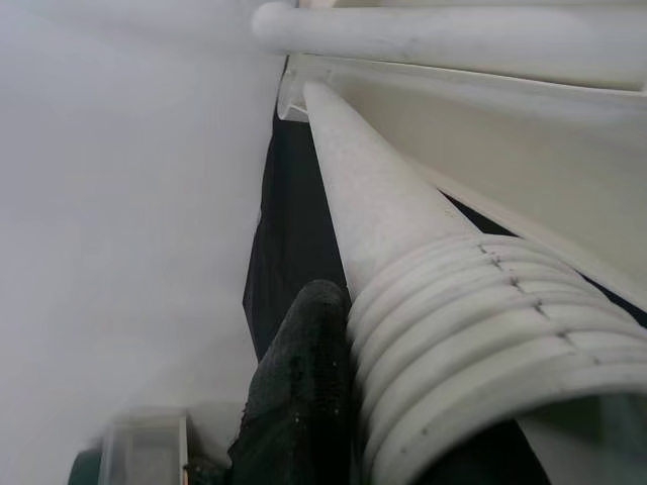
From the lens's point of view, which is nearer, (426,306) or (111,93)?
(426,306)

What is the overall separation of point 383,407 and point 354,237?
46 millimetres

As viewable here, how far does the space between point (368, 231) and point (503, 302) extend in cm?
3.8

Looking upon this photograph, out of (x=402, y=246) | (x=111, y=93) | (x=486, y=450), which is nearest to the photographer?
(x=486, y=450)

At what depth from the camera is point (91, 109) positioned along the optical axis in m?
0.54

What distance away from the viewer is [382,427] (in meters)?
0.07

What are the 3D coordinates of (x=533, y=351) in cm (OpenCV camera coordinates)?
(3.4, 1.9, 7.0)

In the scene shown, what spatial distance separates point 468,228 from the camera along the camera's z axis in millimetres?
94

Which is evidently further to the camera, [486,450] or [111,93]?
[111,93]

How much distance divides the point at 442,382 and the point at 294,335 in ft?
0.09

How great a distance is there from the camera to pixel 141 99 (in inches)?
21.80

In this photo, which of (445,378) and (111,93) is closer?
(445,378)

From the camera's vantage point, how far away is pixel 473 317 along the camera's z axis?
77 millimetres

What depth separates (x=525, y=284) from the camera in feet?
0.27

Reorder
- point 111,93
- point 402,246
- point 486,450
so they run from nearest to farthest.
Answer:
point 486,450, point 402,246, point 111,93

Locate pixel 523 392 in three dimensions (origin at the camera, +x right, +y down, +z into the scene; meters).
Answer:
(0.031, 0.024, 0.066)

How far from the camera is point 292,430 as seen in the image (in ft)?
0.22

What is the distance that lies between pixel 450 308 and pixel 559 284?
0.081 feet

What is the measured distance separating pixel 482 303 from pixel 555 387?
18 mm

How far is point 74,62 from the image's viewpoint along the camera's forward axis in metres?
0.51

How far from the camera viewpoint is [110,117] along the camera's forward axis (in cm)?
55.1

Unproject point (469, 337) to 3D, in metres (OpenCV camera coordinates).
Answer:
(0.025, 0.018, 0.075)
